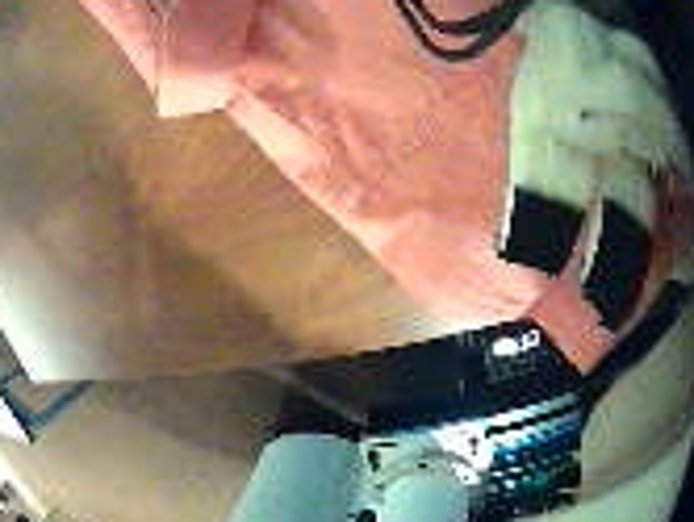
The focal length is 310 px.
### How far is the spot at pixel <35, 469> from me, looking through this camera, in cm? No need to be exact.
213cm

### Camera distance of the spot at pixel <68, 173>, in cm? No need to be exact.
19cm

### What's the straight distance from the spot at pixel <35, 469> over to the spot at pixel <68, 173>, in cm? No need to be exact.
503cm

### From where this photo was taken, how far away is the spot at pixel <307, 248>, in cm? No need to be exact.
21cm

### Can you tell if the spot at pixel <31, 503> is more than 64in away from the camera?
yep

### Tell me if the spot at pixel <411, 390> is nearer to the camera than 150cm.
yep

